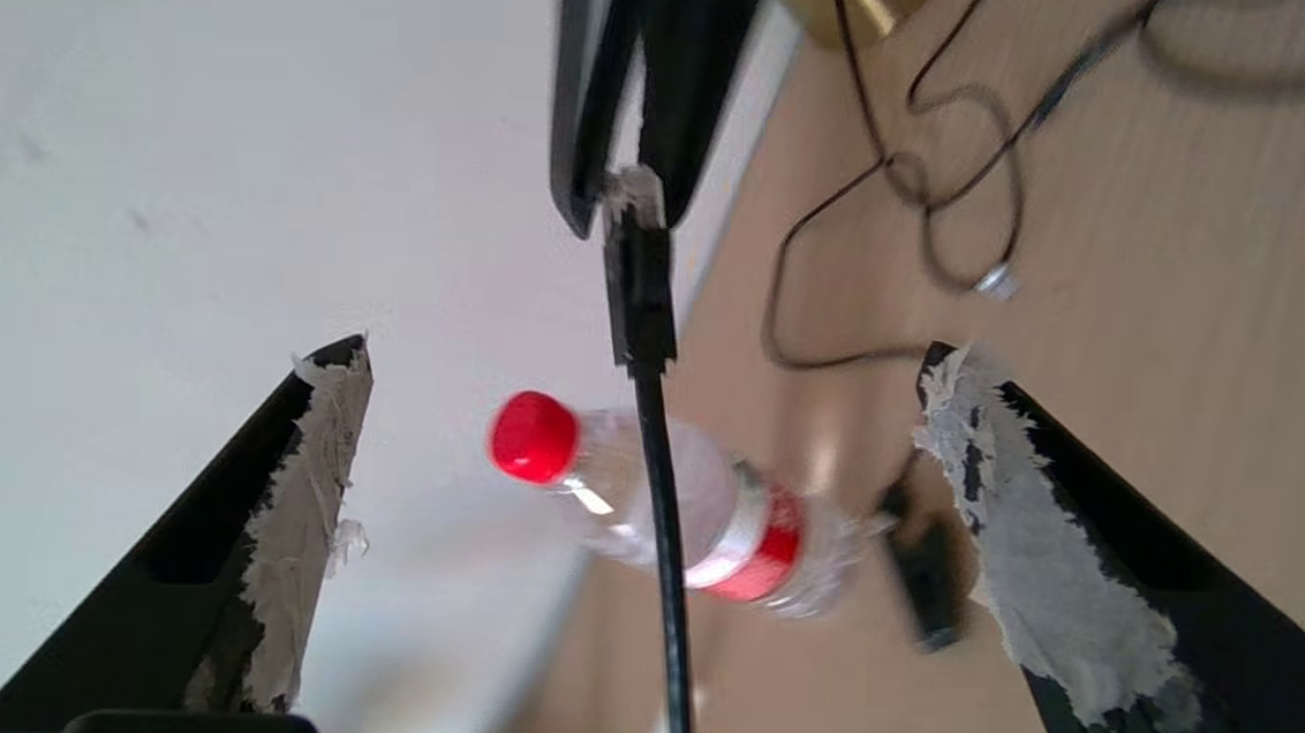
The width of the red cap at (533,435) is 3.1 cm.
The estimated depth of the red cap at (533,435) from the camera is 26.6 cm.
